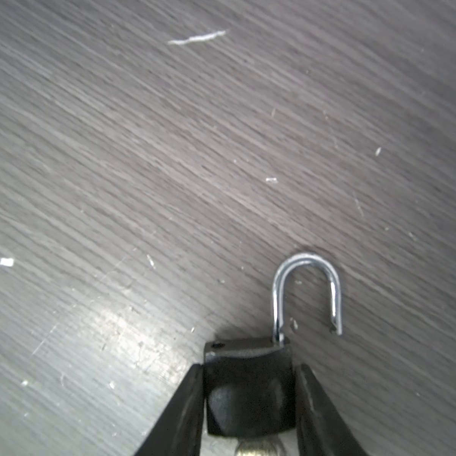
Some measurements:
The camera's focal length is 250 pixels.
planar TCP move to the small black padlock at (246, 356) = left by 0.1cm / up by 1.2cm
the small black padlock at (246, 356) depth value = 8.7cm
